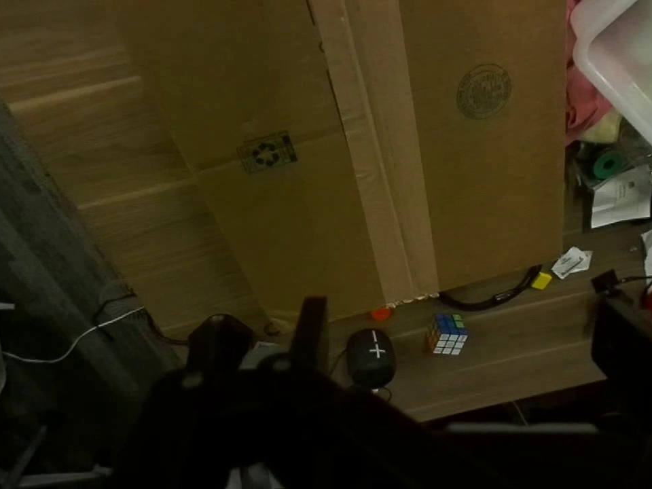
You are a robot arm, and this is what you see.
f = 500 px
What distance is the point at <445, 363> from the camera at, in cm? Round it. 108 cm.
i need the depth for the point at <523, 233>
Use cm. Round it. 54 cm.
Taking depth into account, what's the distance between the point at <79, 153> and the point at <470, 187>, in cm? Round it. 55 cm.
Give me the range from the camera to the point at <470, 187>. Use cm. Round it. 50 cm.
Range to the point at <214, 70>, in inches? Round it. 16 in.
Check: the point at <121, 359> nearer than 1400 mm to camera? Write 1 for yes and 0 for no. 0
